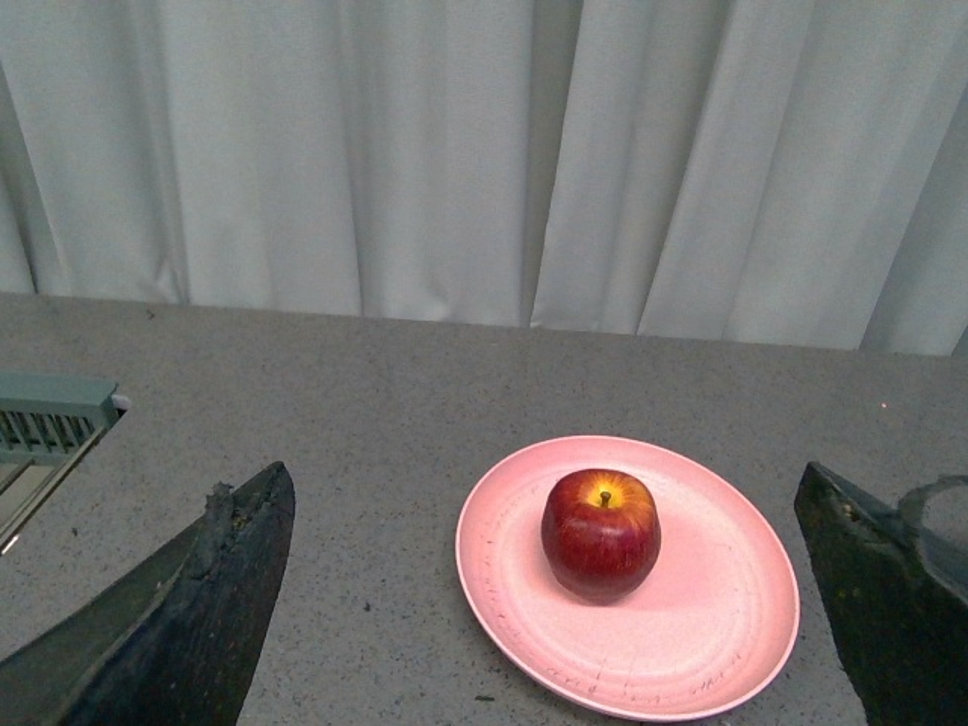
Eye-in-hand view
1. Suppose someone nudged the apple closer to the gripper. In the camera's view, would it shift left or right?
left
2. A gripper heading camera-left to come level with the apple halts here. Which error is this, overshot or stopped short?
overshot
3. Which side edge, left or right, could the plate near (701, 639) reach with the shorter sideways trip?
right
